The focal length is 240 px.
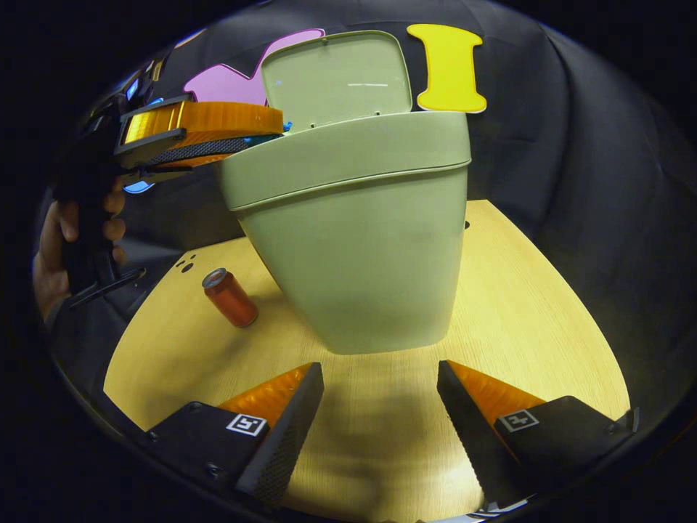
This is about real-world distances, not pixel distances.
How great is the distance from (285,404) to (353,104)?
36.3cm

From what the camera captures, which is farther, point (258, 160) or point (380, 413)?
point (380, 413)

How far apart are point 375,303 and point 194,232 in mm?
762

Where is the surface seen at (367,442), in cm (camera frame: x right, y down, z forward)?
(1.2, 23.1, 18.5)

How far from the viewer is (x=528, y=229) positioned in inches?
21.69

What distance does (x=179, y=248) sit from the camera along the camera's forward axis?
2.495 feet

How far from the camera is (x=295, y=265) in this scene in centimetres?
19.8

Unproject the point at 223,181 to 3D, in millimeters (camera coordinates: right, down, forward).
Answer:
(-98, -69, 151)

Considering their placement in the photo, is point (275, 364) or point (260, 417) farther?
point (275, 364)

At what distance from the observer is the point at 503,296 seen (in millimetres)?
301

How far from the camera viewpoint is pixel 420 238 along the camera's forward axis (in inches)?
6.83

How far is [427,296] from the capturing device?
21.7 centimetres

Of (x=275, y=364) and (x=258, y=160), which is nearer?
(x=258, y=160)

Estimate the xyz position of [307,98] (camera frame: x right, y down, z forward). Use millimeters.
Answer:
(-67, -258, 245)

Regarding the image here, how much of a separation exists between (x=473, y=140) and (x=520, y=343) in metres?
0.489

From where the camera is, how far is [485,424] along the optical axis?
0.197 feet

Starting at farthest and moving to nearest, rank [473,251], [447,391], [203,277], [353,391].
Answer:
[203,277]
[473,251]
[353,391]
[447,391]

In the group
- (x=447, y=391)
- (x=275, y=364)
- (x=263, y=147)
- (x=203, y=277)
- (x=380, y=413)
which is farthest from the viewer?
(x=203, y=277)

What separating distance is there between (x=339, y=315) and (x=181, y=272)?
2.462 feet

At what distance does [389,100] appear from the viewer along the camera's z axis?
243 mm

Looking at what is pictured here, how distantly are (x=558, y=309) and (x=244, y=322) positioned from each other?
53.8 centimetres

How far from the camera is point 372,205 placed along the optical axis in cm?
15.7

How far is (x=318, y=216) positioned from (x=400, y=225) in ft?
0.198
